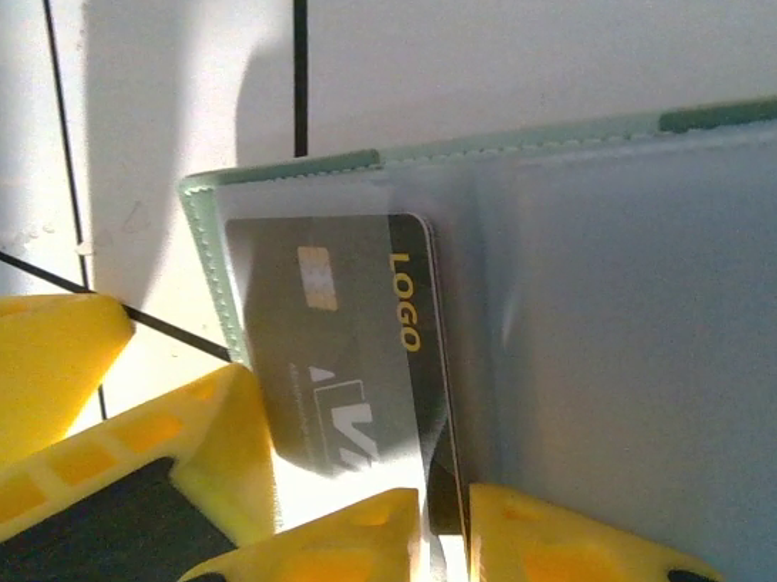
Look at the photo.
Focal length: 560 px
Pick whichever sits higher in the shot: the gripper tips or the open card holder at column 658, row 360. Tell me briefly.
The open card holder at column 658, row 360 is higher in the shot.
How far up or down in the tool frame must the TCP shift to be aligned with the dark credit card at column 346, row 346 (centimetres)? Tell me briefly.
Shift 2.2 centimeters up.
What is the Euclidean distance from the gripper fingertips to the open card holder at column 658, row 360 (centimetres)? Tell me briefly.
Approximately 4.4 centimeters.
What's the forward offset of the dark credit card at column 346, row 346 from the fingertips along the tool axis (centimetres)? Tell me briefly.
1.8 centimeters ahead.
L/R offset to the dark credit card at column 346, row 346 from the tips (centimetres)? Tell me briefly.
Close to 1.7 centimeters to the left.
